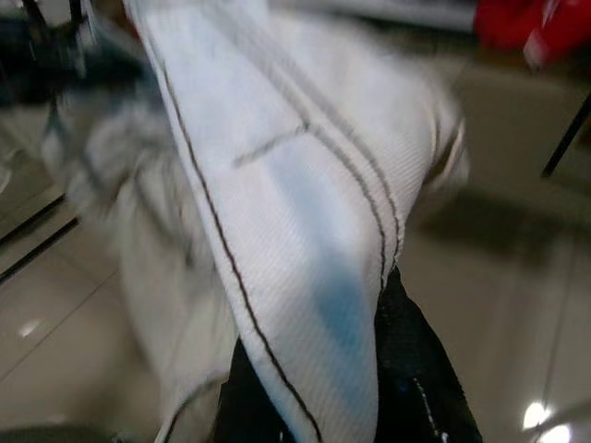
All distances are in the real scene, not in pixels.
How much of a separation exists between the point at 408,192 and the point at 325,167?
2.1cm

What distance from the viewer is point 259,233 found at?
0.215 feet

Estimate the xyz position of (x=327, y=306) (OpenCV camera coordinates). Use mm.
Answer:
(6, 14, 59)

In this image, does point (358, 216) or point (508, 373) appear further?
point (508, 373)

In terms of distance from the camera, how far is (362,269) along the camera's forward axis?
6.1cm

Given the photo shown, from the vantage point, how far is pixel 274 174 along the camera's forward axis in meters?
0.072

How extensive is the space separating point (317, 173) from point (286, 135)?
0.013 metres

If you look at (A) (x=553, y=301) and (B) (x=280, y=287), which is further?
(A) (x=553, y=301)

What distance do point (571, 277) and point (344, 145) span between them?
3.653 ft

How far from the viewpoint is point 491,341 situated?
0.874 metres

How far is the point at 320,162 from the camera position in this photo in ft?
0.237

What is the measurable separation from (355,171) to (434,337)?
33 millimetres

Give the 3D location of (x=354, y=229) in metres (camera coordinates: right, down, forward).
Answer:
(0.011, 0.002, 0.064)

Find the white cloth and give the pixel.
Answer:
(295, 211)

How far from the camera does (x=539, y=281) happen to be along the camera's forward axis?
92.7 centimetres

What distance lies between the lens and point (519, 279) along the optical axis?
93.5 centimetres

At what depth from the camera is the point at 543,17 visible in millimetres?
376
